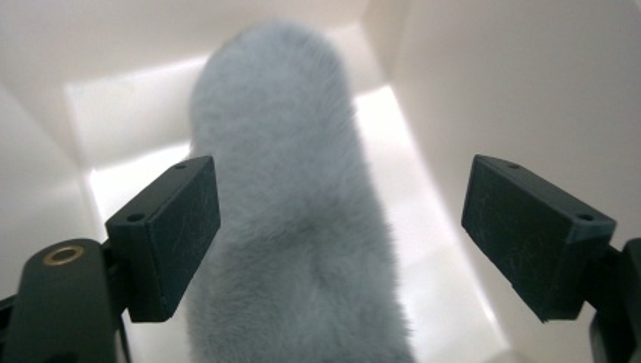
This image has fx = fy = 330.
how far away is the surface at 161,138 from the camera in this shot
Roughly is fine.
Approximately 0.21 m

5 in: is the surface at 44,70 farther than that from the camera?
Yes

